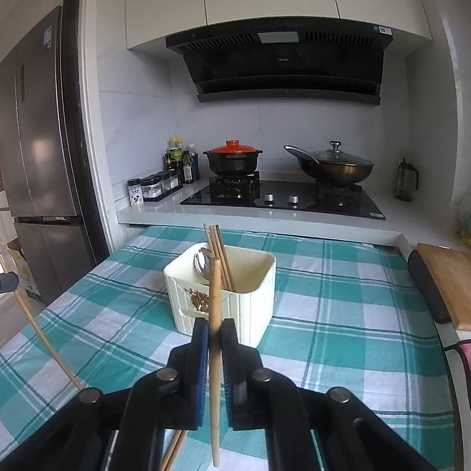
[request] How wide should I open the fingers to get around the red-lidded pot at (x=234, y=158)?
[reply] 20.4 cm, roughly.
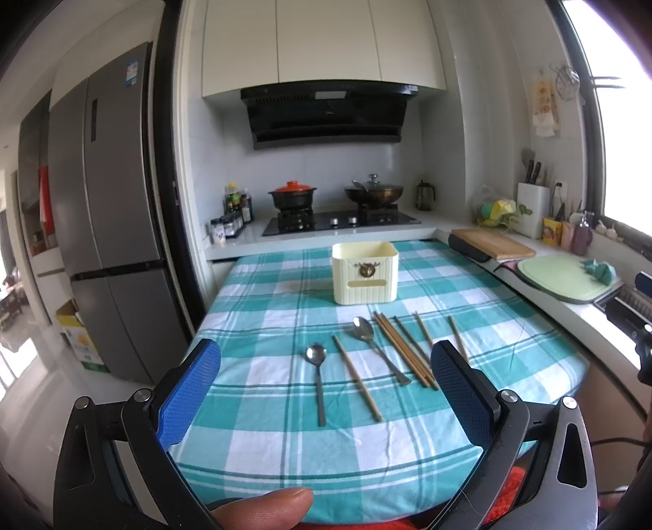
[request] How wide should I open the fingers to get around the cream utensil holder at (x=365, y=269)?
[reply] 15.7 cm, roughly.
